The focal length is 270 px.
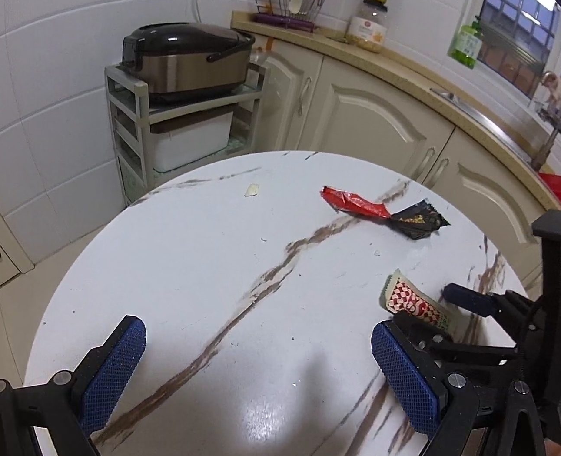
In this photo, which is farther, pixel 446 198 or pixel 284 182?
pixel 446 198

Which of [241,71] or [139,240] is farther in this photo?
[241,71]

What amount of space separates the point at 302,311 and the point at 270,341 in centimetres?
3.4

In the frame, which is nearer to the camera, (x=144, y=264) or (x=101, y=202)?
(x=144, y=264)

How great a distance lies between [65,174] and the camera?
70.6 cm

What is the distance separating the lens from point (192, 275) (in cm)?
19.4

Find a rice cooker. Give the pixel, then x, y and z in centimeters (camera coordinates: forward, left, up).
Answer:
[187, 58], at (53.9, 21.3, 41.5)

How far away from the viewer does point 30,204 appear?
63.7 cm

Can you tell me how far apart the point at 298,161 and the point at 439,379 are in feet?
0.97

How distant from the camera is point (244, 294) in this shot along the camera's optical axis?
19.4 cm

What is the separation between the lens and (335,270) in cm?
22.8

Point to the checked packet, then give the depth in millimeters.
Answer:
(409, 299), 215 millimeters

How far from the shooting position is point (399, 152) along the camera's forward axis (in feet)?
2.28

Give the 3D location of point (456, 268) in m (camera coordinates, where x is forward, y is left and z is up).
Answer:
(0.269, -0.207, -0.044)

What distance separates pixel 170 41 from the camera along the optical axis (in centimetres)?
49.7

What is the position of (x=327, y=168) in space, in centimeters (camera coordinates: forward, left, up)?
(33.5, -6.0, 7.5)

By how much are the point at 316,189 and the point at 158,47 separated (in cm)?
53.9

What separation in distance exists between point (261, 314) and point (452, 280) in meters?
0.21

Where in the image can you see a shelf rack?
(135, 123)

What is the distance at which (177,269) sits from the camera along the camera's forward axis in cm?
19.5
